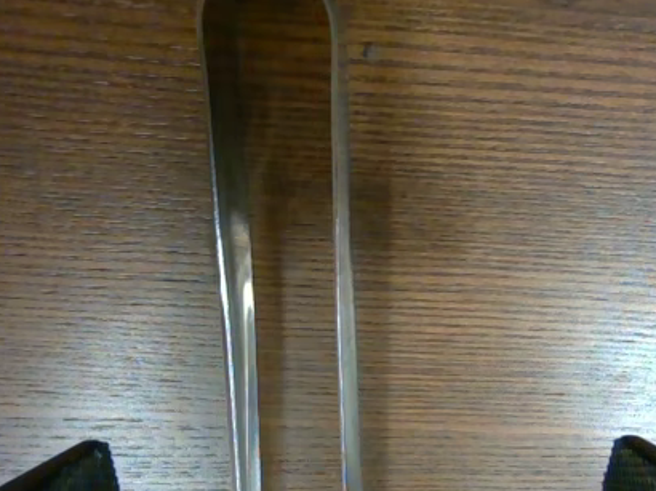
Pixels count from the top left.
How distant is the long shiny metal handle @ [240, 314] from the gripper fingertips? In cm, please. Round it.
Looks like 5 cm.
